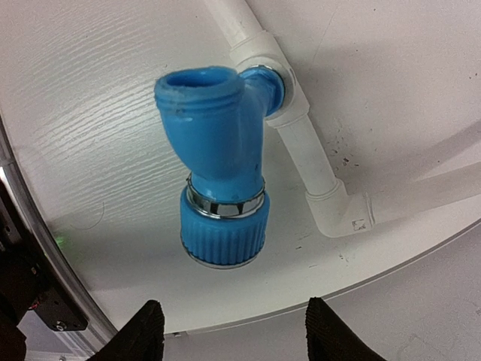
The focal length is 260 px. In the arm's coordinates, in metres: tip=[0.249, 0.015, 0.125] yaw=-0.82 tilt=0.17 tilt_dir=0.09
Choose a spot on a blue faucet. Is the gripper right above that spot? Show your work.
Blue faucet: pixel (221, 227)
Where the gripper would land: (221, 192)
Error right in the picture ≈ -0.005 m
Error up in the picture ≈ 0.032 m, ignoring height (the point only appears below the landing spot because of the viewpoint)
Picture right, in the arm's axes = (cos(yaw), sin(yaw)) = (cos(-0.82), sin(-0.82)) = (0.682, -0.731)
Picture up, in the arm's axes = (-sin(yaw), cos(yaw)) = (0.731, 0.682)
Move = error right * picture right + error up * picture up = -0.005 * (0.682, -0.731) + 0.032 * (0.731, 0.682) = (0.020, 0.025) m
New position = tip + move = (0.249, 0.015) + (0.020, 0.025) = (0.269, 0.040) m
Distance to move = sqrt(0.020^2 + 0.025^2) = 0.032 m
Lined up (within 0.02 m)? 0.032 >= 0.02, so no
